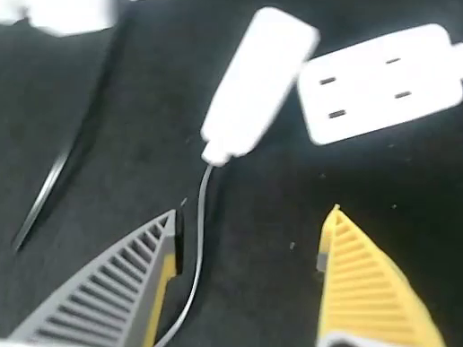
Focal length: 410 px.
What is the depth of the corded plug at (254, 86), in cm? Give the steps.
Physical size ≈ 6.2 cm
Endpoints: (213, 165), (292, 16)
Size in the image = sqrt((292 - 213)^2 + (165 - 16)^2) = 169 px
Distance from the camera = focal length * physical size / size in the image = 410 * 6.2 / 169 = 15.0 cm
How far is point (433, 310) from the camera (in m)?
0.145
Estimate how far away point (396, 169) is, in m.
0.152
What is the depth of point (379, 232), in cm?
15.2
